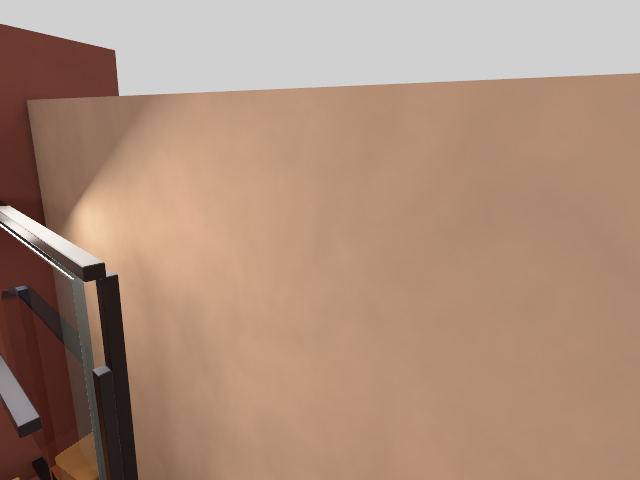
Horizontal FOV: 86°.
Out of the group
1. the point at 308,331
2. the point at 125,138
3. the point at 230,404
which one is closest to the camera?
the point at 308,331

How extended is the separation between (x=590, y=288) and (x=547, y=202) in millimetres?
136

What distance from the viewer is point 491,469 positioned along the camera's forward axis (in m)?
0.631

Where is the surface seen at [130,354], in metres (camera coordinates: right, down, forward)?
(-0.880, 0.532, 1.601)

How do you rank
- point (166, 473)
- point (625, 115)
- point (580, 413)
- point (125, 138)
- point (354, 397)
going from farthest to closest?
point (166, 473)
point (125, 138)
point (354, 397)
point (580, 413)
point (625, 115)

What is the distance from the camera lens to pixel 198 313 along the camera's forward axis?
45.84 inches

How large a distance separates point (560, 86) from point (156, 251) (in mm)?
1251

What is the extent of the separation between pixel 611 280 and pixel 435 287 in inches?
9.82

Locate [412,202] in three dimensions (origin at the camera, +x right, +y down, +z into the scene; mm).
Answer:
(170, -69, 633)

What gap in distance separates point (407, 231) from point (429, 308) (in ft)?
0.495

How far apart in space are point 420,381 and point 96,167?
1506 millimetres

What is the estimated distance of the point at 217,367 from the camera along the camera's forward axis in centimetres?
115.1

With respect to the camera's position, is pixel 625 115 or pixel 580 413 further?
pixel 580 413

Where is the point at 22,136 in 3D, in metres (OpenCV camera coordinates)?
(-1.627, -0.566, 1.884)

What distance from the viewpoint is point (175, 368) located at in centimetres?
134.3

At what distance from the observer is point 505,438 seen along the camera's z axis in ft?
1.985

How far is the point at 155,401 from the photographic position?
1.520 metres

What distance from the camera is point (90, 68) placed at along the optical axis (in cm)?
205.9

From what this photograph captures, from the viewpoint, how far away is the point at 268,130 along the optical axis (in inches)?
32.28

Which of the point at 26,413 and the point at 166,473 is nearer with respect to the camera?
the point at 26,413

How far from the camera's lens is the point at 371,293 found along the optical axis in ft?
2.372

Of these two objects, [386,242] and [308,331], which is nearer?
[386,242]

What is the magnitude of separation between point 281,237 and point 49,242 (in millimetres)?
884
